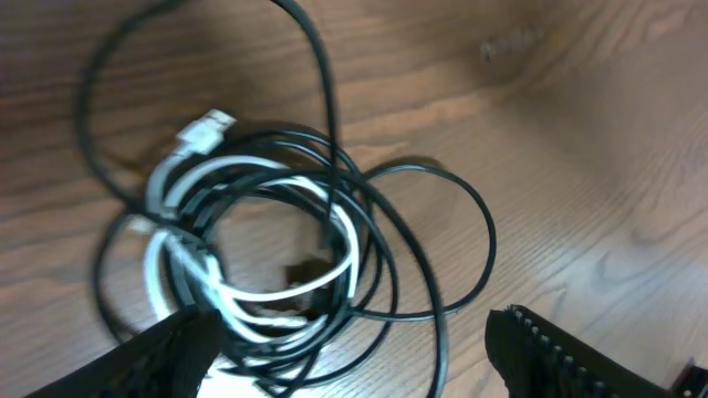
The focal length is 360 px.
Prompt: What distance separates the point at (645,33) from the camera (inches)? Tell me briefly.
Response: The point at (645,33) lies at roughly 15.9 inches from the camera.

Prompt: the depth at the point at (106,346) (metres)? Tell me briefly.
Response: The distance from the camera to the point at (106,346) is 0.168 metres.

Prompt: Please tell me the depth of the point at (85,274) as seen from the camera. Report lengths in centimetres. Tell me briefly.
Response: The camera is separated from the point at (85,274) by 16.5 centimetres.

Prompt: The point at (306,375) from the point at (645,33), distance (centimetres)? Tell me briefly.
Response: The real-world distance between the point at (306,375) and the point at (645,33) is approximately 49.9 centimetres.

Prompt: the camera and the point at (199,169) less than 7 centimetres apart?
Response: No.

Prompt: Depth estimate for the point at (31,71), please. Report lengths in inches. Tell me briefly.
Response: Seen from the camera, the point at (31,71) lies at a depth of 6.2 inches.

